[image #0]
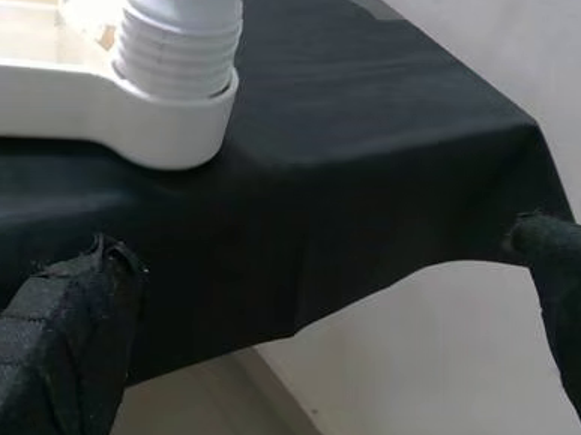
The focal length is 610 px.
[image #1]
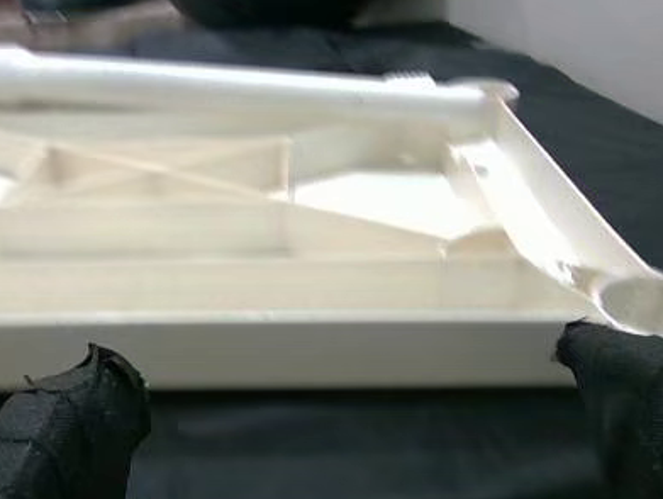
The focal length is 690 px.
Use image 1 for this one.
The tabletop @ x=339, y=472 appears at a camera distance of 217 millimeters.
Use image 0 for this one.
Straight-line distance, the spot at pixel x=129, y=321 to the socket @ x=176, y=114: 170 millimeters.
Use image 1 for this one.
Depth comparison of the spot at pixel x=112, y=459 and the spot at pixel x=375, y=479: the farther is the spot at pixel x=375, y=479.
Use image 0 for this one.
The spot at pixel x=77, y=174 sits 259 millimeters from the camera.
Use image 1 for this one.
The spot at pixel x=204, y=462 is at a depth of 218 millimeters.
